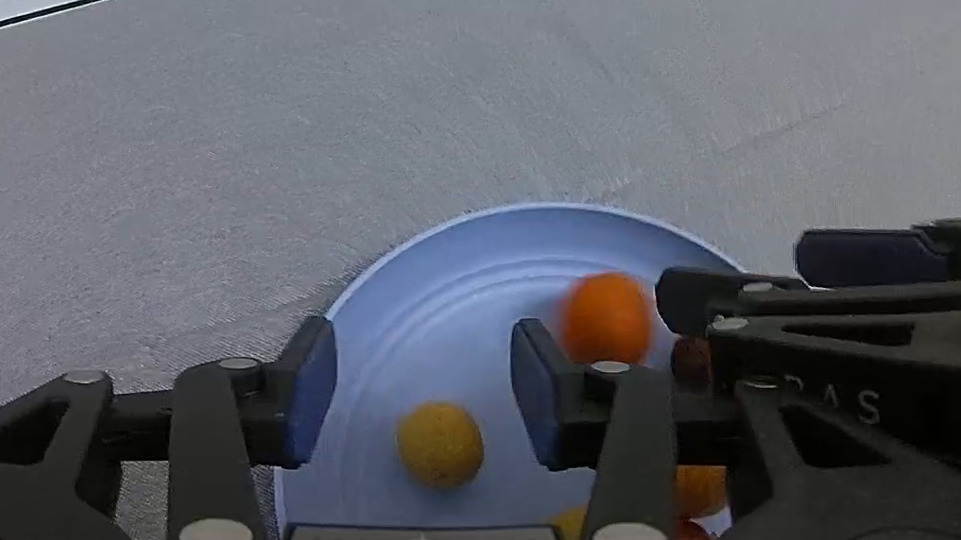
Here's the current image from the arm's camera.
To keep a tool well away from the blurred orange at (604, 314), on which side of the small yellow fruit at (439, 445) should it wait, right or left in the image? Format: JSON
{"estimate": "left"}

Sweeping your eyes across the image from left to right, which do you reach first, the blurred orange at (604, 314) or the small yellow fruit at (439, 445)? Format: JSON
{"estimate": "the small yellow fruit"}

